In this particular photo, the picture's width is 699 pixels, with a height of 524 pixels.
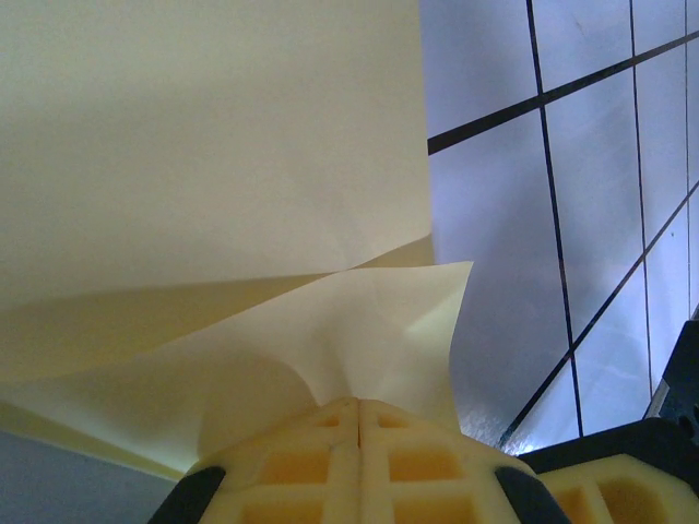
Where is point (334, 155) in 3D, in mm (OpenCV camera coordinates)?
(-3, -22, 88)

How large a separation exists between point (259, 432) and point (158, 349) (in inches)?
1.00

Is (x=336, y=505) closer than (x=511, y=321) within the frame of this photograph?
Yes

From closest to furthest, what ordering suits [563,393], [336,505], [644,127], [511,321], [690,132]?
[336,505], [511,321], [563,393], [644,127], [690,132]

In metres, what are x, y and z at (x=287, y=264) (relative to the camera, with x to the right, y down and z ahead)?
(-0.011, 0.000, 0.083)

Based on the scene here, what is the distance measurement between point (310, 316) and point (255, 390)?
18 millimetres

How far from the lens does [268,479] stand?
65 millimetres

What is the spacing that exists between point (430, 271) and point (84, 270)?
0.077m

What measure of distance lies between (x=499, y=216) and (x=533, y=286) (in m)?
0.034

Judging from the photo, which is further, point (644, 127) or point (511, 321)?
point (644, 127)

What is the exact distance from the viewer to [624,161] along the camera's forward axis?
0.205 meters

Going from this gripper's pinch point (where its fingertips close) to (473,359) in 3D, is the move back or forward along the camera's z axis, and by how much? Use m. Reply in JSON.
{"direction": "forward", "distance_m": 0.035}

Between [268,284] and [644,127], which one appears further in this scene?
[644,127]

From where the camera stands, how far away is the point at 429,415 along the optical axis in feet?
0.380

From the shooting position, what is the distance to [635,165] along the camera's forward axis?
0.216m

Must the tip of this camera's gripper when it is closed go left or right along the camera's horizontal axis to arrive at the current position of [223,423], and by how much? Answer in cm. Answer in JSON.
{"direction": "left", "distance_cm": 2.3}

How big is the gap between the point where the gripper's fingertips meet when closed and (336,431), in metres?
0.020

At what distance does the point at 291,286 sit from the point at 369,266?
0.021m

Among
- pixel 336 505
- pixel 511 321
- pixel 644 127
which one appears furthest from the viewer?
pixel 644 127

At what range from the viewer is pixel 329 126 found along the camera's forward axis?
87mm

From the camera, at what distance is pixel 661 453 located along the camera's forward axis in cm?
9.2

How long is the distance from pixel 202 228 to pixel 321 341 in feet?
0.111

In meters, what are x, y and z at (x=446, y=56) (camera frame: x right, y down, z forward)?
(0.025, -0.053, 0.110)

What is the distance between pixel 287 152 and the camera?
0.081 meters

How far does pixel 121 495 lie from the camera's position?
66mm

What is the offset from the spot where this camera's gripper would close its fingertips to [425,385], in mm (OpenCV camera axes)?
(19, -2, 20)

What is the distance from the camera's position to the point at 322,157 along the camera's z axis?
0.284 feet
